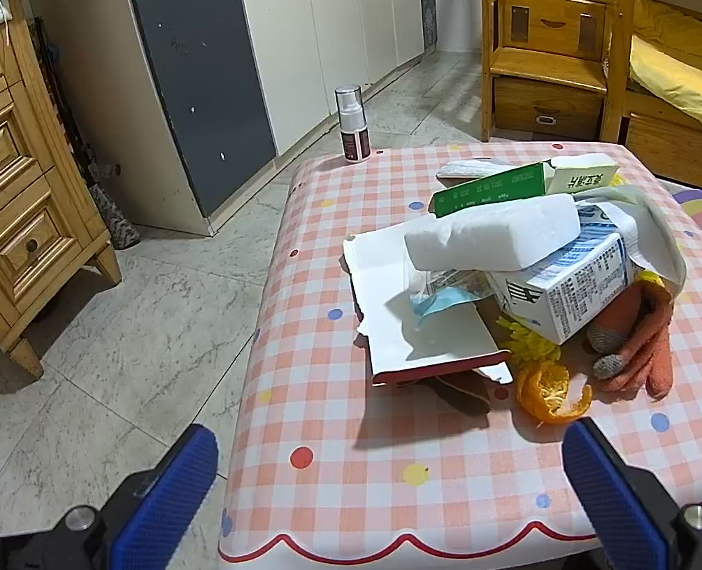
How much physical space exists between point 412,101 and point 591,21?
881 millimetres

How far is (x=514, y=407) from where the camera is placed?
25.1 centimetres

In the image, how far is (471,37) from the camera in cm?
238.9

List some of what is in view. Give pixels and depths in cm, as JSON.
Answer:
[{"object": "checked table", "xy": [426, 468], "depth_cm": 23.2}, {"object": "milk carton", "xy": [572, 287], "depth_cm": 21.4}, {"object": "white foam block", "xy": [492, 234], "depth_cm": 22.7}, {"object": "spray bottle", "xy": [352, 126], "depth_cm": 49.6}, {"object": "orange peel", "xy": [552, 392], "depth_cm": 23.3}]

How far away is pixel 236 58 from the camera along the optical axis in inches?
43.45

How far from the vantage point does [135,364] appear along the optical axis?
0.91m

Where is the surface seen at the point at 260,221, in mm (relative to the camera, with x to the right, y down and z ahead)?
(-268, -188, 1245)

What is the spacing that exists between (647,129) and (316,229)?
50.14 inches

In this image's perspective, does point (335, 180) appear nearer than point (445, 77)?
Yes

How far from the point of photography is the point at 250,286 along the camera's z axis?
1.04 m

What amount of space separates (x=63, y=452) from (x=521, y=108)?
173.9 centimetres

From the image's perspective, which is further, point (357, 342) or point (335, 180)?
point (335, 180)

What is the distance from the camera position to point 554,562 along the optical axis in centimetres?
48.6

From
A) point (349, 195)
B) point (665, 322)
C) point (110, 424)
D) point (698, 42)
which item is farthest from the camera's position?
point (698, 42)

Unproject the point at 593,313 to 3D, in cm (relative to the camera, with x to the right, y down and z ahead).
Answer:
(14.2, 1.5, 22.4)

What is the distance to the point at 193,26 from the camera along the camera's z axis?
0.92 meters

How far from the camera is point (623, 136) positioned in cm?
117.5

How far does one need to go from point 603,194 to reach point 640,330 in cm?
9.2
